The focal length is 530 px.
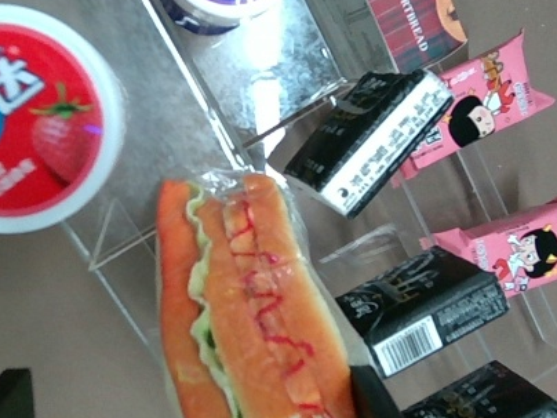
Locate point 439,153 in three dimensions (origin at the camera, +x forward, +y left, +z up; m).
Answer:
(0.338, -0.098, 0.034)

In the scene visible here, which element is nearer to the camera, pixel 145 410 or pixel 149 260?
pixel 149 260

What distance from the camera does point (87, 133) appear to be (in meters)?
0.123

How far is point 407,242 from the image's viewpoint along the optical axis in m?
0.392

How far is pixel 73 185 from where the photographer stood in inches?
4.92

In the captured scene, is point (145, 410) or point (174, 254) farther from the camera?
point (145, 410)

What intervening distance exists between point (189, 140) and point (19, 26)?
106 mm

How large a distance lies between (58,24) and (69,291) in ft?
0.892

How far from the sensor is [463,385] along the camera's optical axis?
328 millimetres

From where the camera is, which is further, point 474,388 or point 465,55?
point 465,55

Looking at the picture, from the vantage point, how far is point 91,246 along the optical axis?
0.216 meters

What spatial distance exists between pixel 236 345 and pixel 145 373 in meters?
0.268

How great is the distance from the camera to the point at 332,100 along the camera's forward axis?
0.294 m

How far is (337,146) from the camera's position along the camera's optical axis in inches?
9.74

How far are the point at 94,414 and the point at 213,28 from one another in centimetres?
28.8

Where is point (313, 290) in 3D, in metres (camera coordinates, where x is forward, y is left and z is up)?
(0.156, -0.010, -0.023)

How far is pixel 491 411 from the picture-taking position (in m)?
0.302
